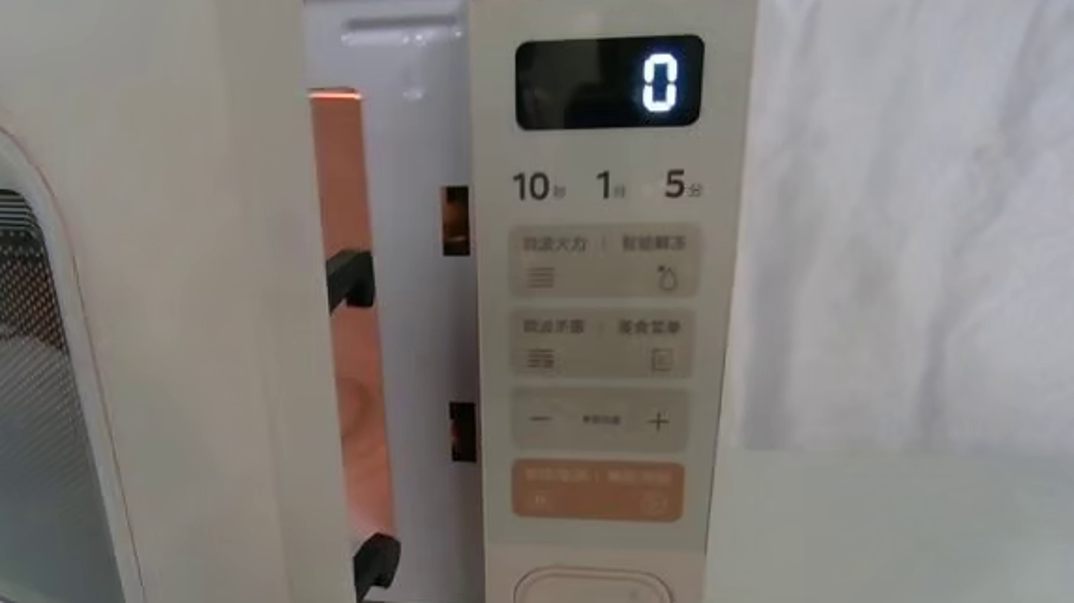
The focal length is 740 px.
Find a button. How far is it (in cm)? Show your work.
Position in the image: (595, 602)
Edges: (514, 601), (671, 601)
Size in the image = 671 - 514 = 157 px
Real size ≈ 5.8 cm
Depth = focal length · real size / size in the image = 740 · 5.8 / 157 = 27.3 cm
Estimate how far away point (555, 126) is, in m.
0.214
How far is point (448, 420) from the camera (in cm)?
27.7
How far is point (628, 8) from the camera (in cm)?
20.0
